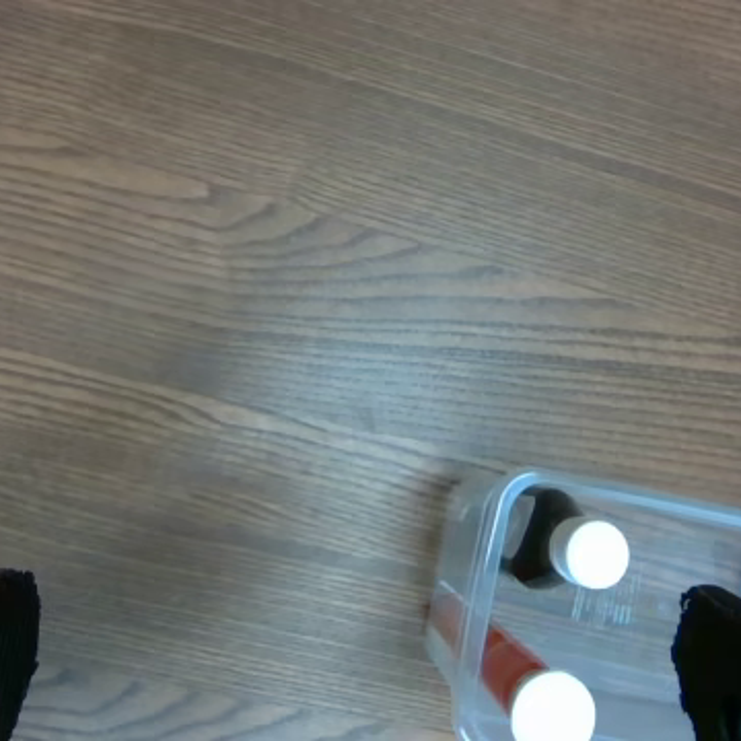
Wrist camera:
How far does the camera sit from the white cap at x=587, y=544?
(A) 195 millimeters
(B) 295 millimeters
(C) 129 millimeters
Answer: B
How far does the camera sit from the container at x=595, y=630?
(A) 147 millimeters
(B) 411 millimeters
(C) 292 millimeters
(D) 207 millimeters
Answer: B
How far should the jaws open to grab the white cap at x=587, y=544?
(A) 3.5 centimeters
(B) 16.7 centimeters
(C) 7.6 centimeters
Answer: A
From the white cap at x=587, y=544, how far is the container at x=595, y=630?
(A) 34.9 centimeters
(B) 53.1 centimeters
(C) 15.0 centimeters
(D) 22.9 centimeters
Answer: C
